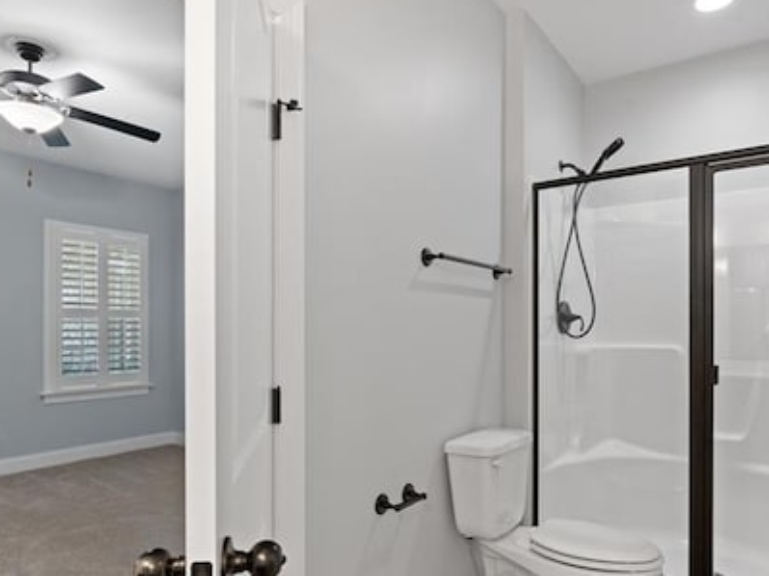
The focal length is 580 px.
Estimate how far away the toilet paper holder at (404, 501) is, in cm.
184.4
